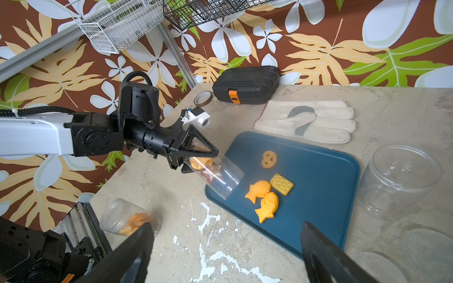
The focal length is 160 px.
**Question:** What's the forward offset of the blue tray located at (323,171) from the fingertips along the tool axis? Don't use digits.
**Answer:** twenty-two centimetres

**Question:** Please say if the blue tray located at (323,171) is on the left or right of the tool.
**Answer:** right

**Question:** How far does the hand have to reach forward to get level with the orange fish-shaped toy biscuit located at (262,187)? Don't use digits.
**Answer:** twenty-two centimetres

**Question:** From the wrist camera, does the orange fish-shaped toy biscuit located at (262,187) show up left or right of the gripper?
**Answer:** right

